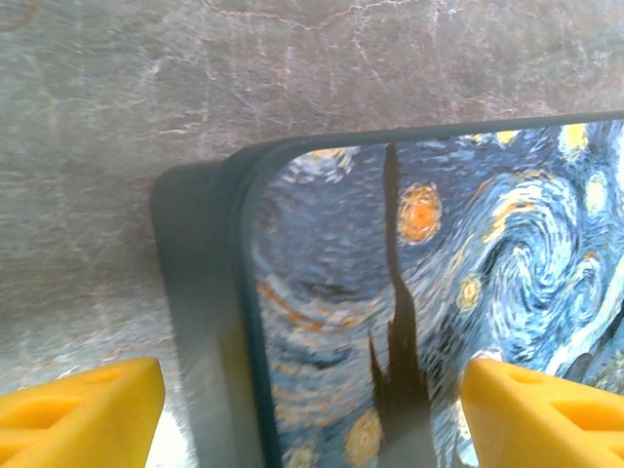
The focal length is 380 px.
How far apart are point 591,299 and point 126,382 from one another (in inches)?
5.76

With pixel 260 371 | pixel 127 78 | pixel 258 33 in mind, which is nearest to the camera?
pixel 260 371

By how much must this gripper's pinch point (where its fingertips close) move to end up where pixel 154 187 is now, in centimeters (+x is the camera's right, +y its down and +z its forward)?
(-4.9, -4.9, 2.6)

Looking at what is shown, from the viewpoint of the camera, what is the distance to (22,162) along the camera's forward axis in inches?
3.98

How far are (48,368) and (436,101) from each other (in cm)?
18.9

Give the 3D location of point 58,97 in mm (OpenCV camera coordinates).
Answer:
(-68, -38, 104)

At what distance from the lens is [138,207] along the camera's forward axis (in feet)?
0.387

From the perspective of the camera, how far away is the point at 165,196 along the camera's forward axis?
0.114 m

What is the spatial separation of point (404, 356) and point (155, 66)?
0.108 meters

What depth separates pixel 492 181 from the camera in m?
0.091

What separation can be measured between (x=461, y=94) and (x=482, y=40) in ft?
0.109

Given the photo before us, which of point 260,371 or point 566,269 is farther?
point 566,269

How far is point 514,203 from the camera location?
98 millimetres

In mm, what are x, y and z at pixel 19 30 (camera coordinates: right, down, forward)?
(-74, -52, 98)

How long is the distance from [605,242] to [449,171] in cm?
9.1

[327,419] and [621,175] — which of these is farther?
[621,175]

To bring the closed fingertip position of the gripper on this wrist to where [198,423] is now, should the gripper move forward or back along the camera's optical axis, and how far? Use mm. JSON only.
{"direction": "forward", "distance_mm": 43}

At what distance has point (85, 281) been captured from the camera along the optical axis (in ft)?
0.369

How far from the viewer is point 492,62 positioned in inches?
8.25

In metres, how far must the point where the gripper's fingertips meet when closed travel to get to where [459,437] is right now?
0.041

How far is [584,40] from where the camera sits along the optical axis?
0.868 ft

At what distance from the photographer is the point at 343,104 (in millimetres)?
157

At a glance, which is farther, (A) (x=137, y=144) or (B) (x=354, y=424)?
(A) (x=137, y=144)

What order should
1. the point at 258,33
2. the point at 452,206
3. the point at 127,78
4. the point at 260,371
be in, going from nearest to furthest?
1. the point at 260,371
2. the point at 452,206
3. the point at 127,78
4. the point at 258,33

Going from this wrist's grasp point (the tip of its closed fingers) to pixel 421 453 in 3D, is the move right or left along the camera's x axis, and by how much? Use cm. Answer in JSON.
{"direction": "right", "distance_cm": 2.6}

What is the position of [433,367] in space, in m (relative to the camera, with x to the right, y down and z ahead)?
(0.029, 0.030, 0.087)
